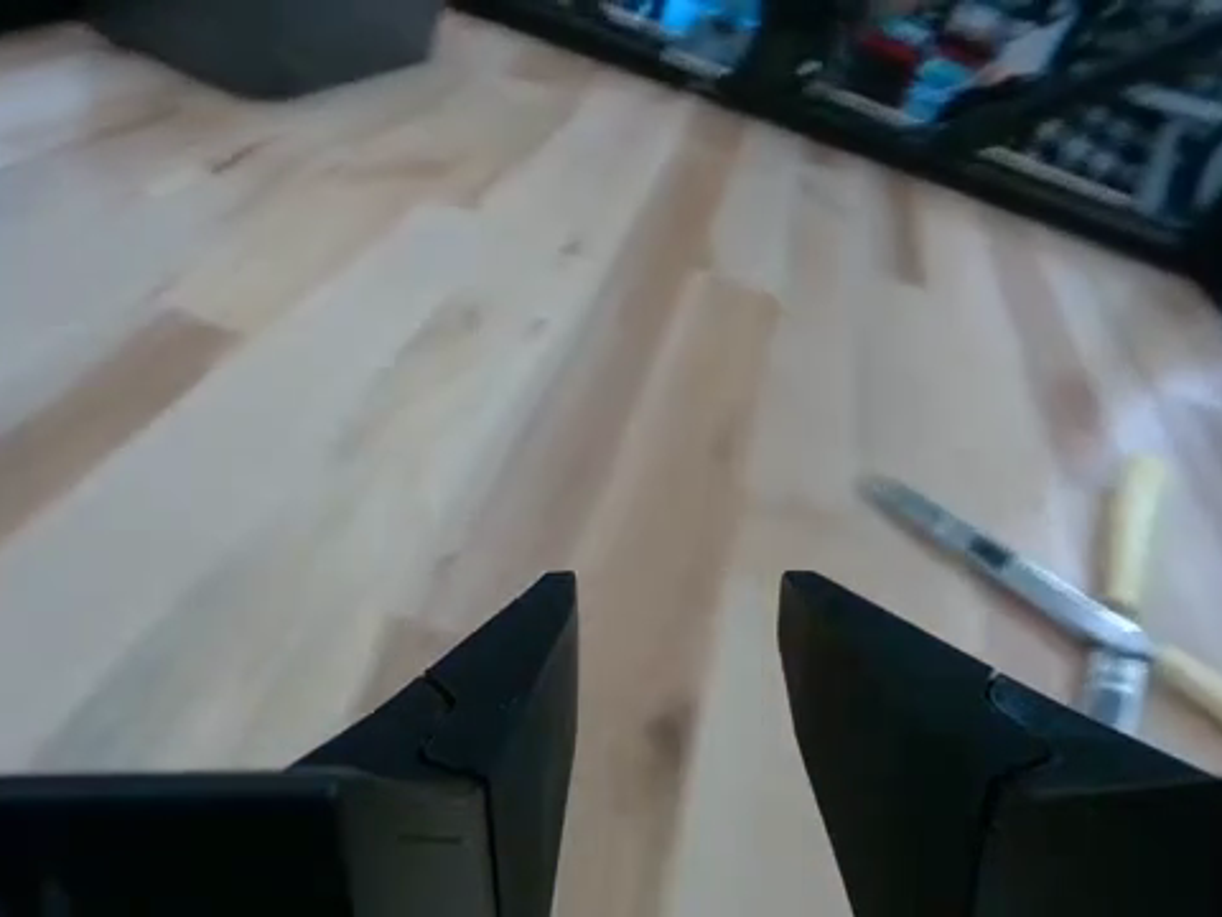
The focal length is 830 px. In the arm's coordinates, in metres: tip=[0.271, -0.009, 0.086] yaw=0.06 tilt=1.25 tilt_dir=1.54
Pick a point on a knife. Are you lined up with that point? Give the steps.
Knife: pixel (1111, 635)
Where the gripper would land, going straight down: (522, 910)
Gap right in the image ≈ 0.195 m
Gap up in the image ≈ 0.110 m
Image right, in the arm's axes = (cos(yaw), sin(yaw)) = (cos(0.06), sin(0.06)) = (0.998, 0.060)
Image up, in the arm's axes = (-sin(yaw), cos(yaw)) = (-0.060, 0.998)
Move = gap right × image right + gap up × image up = 0.195 × (0.998, 0.060) + 0.110 × (-0.060, 0.998) = (0.188, 0.121) m
New position = tip + move = (0.271, -0.009) + (0.188, 0.121) = (0.459, 0.112) m
Distance to move = √(0.188² + 0.121²) = 0.224 m
Lined up (within 0.02 m)? 0.224 ≥ 0.02, so no
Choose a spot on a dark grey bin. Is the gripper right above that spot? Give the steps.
Dark grey bin: pixel (273, 49)
Where the gripper would land, going straight down: (522, 910)
Gap right in the image ≈ -0.168 m
Gap up in the image ≈ 0.373 m
Image right, in the arm's axes = (cos(yaw), sin(yaw)) = (cos(0.06), sin(0.06)) = (0.998, 0.060)
Image up, in the arm's axes = (-sin(yaw), cos(yaw)) = (-0.060, 0.998)
Move = gap right × image right + gap up × image up = -0.168 × (0.998, 0.060) + 0.373 × (-0.060, 0.998) = (-0.190, 0.362) m
New position = tip + move = (0.271, -0.009) + (-0.190, 0.362) = (0.081, 0.353) m
Distance to move = √((-0.190)² + 0.362²) = 0.409 m
Lined up (within 0.02 m)? 0.409 ≥ 0.02, so no
